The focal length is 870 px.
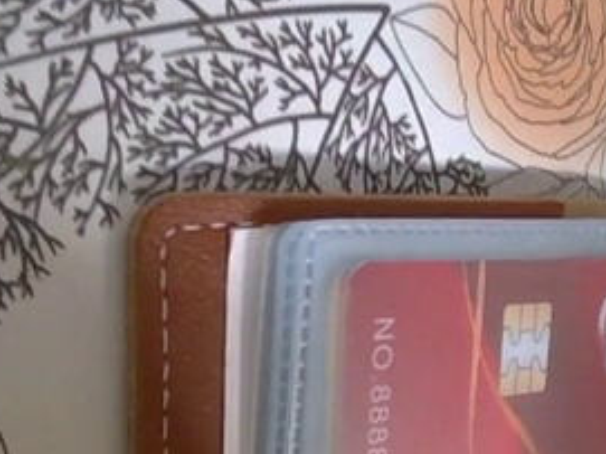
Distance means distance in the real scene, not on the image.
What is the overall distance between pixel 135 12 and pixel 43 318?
0.101 feet

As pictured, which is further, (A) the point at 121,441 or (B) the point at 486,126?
(B) the point at 486,126

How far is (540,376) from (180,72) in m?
0.054

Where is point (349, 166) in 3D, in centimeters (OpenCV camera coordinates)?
(0.5, -0.7, 10.1)

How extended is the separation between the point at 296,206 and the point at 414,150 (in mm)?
22

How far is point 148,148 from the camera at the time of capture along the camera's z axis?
0.087 meters

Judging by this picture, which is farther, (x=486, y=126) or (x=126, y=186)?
(x=486, y=126)

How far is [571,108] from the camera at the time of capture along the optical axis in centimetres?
12.2

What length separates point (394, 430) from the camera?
0.092 m

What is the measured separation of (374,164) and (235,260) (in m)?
0.026

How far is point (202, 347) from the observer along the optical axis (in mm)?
84

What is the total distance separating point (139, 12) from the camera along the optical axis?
8.6 cm

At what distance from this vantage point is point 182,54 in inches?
3.49

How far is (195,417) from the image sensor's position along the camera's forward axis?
0.085 metres

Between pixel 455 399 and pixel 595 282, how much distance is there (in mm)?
25

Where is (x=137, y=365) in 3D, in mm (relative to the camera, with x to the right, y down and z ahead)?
(-16, 14, 84)

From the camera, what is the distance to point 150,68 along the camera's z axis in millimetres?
87

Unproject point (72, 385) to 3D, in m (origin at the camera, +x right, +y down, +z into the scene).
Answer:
(-0.022, 0.015, 0.083)

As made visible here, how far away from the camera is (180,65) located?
89 mm

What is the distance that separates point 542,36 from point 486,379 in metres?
0.047
